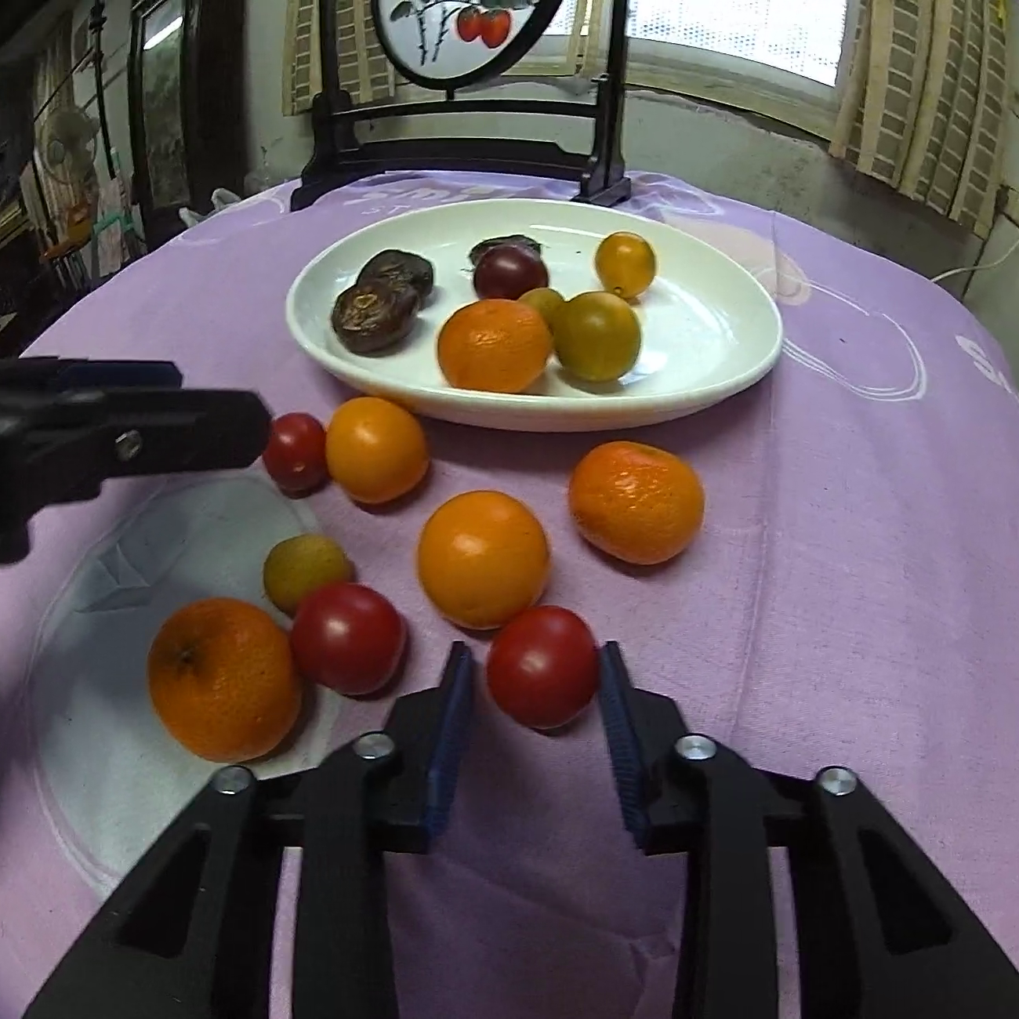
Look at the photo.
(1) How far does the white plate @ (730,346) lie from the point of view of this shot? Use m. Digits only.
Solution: 0.213
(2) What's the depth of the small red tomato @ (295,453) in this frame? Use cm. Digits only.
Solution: 15.3
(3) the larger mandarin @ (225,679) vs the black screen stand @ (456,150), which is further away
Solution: black screen stand
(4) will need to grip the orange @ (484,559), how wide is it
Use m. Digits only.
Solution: 0.036
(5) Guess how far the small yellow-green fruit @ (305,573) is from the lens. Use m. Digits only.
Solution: 0.126
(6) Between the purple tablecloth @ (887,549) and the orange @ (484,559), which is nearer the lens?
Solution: orange
